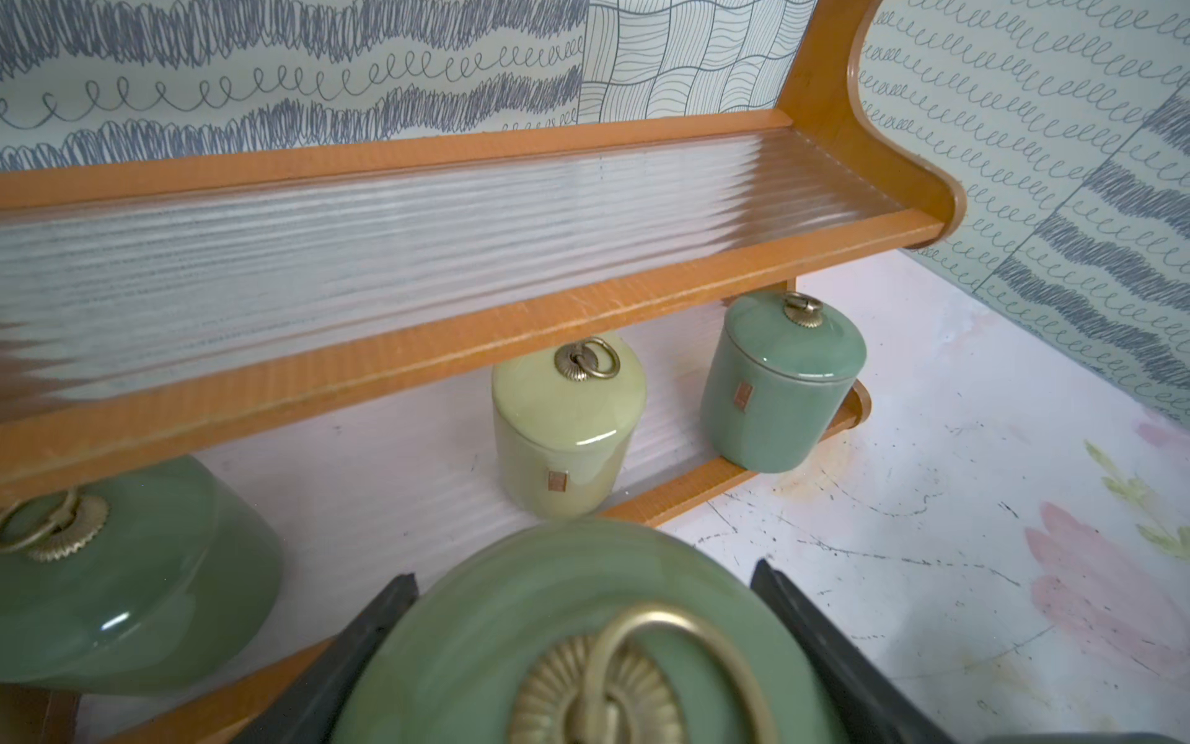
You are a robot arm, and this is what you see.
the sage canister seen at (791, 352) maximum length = 10.7 centimeters
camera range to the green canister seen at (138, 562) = 14.6 centimeters
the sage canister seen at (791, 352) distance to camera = 22.7 centimeters
